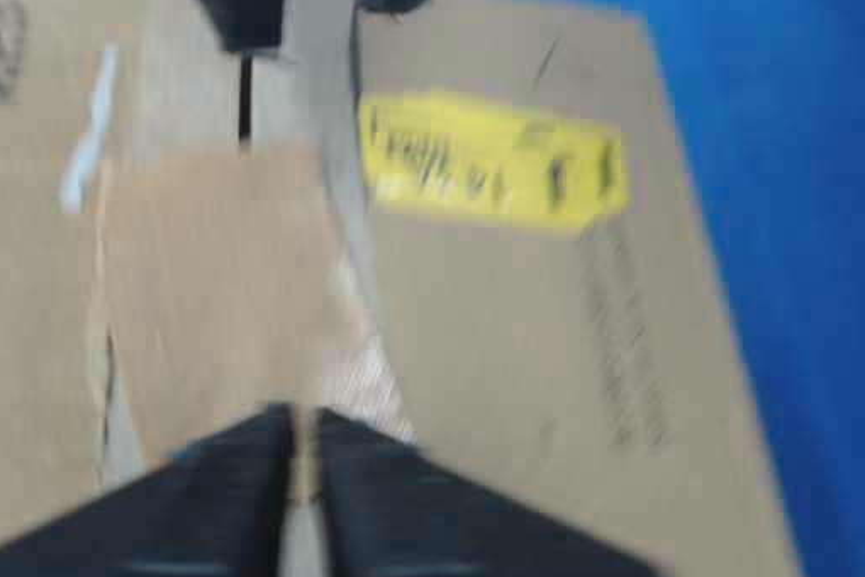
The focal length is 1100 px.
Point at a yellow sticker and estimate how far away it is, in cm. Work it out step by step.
Pixel: (452, 155)
Edges: (362, 142), (626, 177)
Size in the image = sqrt((626 - 362)^2 + (177 - 142)^2) = 266 px
Real size ≈ 6.1 cm
Depth = focal length * real size / size in the image = 1100 * 6.1 / 266 = 25.2 cm
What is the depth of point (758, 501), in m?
0.206
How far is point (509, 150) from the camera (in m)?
0.248
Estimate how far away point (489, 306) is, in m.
0.223
